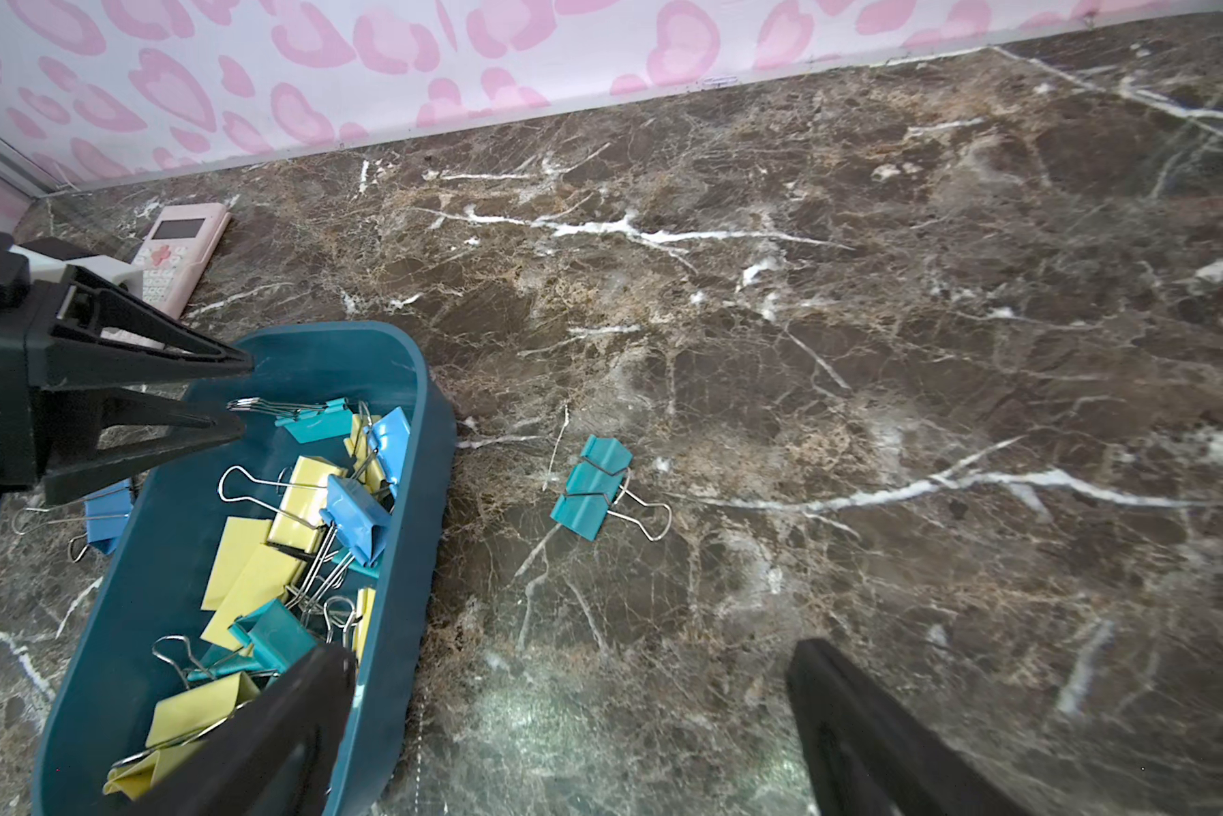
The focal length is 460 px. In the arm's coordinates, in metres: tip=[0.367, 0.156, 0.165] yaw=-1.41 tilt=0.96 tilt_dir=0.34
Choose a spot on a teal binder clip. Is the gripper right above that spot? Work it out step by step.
Teal binder clip: at (602, 476)
Spot straight below the gripper: (637, 665)
Error right in the image ≈ -0.012 m
Error up in the image ≈ 0.084 m
Image right, in the arm's axes = (cos(yaw), sin(yaw)) = (cos(-1.41), sin(-1.41)) = (0.160, -0.987)
Image up, in the arm's axes = (-sin(yaw), cos(yaw)) = (0.987, 0.160)
Move = error right × image right + error up × image up = -0.012 × (0.160, -0.987) + 0.084 × (0.987, 0.160) = (0.081, 0.025) m
Target = tip + move = (0.367, 0.156) + (0.081, 0.025) = (0.448, 0.181) m
Length of the move = √(0.081² + 0.025²) = 0.085 m
Lined up (within 0.02 m)? 0.085 ≥ 0.02, so no
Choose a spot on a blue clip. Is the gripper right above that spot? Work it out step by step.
Blue clip: at (357, 513)
Spot straight below the gripper: (637, 665)
Error right in the image ≈ -0.143 m
Error up in the image ≈ 0.066 m
Image right, in the arm's axes = (cos(yaw), sin(yaw)) = (cos(-1.41), sin(-1.41)) = (0.160, -0.987)
Image up, in the arm's axes = (-sin(yaw), cos(yaw)) = (0.987, 0.160)
Move = error right × image right + error up × image up = -0.143 × (0.160, -0.987) + 0.066 × (0.987, 0.160) = (0.042, 0.152) m
Target = tip + move = (0.367, 0.156) + (0.042, 0.152) = (0.409, 0.308) m
Length of the move = √(0.042² + 0.152²) = 0.158 m
Lined up (within 0.02 m)? 0.158 ≥ 0.02, so no
